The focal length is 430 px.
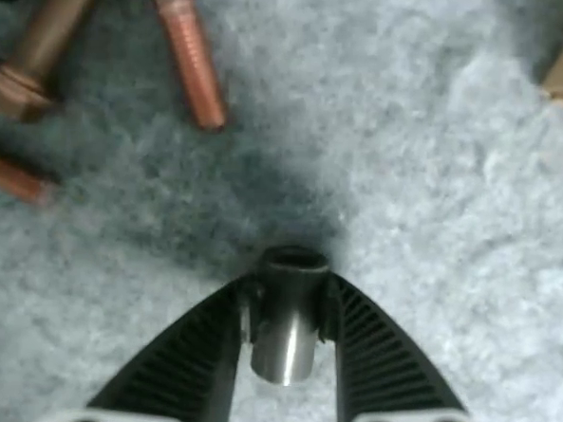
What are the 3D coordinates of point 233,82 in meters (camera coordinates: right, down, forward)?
(-0.012, -0.033, 0.109)

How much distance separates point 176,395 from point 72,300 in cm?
6.1

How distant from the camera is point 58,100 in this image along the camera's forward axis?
0.366ft

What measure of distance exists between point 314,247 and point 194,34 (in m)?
0.062

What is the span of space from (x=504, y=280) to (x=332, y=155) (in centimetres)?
6.1

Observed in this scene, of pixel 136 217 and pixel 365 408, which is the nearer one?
pixel 365 408

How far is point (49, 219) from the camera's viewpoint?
0.121 m

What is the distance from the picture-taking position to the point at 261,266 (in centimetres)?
11.5

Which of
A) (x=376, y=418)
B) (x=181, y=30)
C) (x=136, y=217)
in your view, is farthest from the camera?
(x=136, y=217)

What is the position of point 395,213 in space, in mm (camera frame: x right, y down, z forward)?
(31, 1, 116)

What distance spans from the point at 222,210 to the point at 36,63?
0.055 meters

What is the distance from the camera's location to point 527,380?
127 millimetres

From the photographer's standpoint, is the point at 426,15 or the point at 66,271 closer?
the point at 426,15

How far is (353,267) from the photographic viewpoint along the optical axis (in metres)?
0.120

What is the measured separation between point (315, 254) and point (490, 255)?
0.160 feet

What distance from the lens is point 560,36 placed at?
0.340 ft

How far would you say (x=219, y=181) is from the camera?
4.57 inches

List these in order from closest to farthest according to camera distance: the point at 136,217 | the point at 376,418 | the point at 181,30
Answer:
the point at 376,418 < the point at 181,30 < the point at 136,217

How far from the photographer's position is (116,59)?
110mm

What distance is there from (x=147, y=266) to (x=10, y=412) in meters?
0.069

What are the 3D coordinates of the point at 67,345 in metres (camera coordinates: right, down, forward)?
(-0.064, 0.040, 0.130)

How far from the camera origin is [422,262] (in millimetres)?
119

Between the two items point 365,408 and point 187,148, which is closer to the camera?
point 365,408
